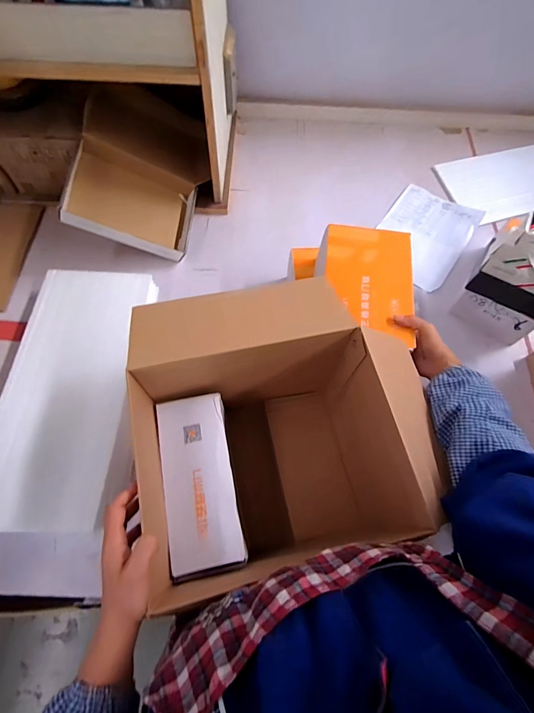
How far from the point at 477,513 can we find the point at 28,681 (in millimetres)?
1429

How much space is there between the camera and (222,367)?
1.877 feet

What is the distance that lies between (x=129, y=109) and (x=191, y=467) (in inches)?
32.28

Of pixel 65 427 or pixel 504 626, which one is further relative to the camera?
pixel 65 427

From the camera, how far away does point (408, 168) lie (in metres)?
1.004

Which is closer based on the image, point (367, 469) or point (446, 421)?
point (446, 421)

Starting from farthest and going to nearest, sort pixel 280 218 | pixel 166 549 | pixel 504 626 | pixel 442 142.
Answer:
pixel 442 142, pixel 280 218, pixel 166 549, pixel 504 626

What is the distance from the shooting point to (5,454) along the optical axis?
0.591m

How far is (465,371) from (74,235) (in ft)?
2.957

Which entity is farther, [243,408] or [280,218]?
[280,218]

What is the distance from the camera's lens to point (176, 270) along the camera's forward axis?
83.4 centimetres

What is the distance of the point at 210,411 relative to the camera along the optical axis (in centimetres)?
53.3

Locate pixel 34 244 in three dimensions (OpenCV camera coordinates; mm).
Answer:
(-558, -269, 863)

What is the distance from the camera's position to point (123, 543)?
371 mm

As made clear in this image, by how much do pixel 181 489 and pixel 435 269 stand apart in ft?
2.423

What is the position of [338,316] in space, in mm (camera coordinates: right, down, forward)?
(115, -65, 577)

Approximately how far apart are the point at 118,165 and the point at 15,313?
40.4 cm

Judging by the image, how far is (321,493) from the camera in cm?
64.0

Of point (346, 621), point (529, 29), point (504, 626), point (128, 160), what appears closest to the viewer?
point (504, 626)

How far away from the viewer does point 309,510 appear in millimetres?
627

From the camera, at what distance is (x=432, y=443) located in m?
0.473

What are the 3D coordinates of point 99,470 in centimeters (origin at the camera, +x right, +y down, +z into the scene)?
(-29.5, 20.1, 63.2)

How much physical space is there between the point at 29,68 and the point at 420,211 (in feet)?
2.956
